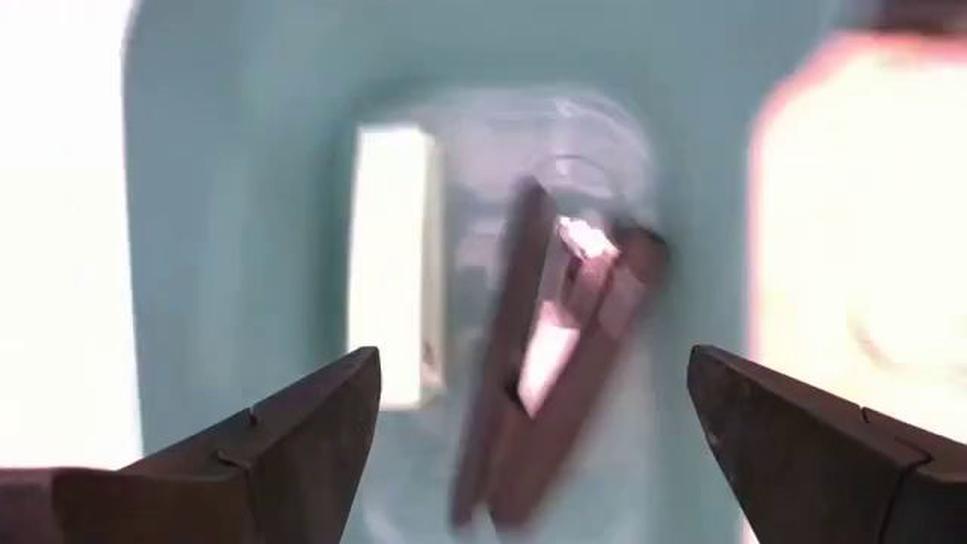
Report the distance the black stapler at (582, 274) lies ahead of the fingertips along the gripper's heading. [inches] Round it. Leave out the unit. 4
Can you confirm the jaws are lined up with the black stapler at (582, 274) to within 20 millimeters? no
